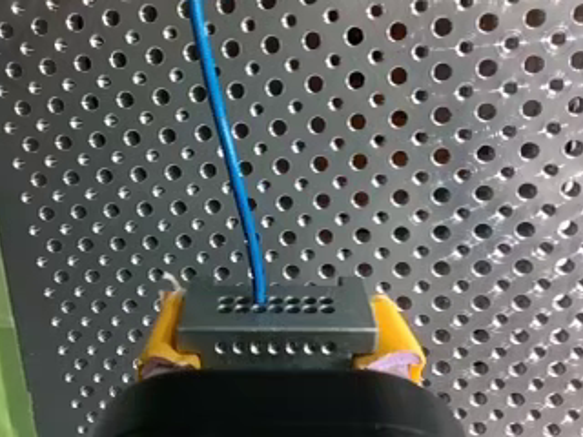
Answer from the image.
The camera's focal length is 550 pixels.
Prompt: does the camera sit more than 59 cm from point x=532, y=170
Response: No.

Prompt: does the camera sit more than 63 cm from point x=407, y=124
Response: No.

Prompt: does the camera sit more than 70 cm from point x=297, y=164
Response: No.

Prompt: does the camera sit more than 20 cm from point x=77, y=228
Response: Yes.

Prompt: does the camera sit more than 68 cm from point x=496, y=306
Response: No.

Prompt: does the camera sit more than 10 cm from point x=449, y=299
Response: Yes.

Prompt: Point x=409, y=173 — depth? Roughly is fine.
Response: From the viewpoint of this photo, point x=409, y=173 is 28 cm away.

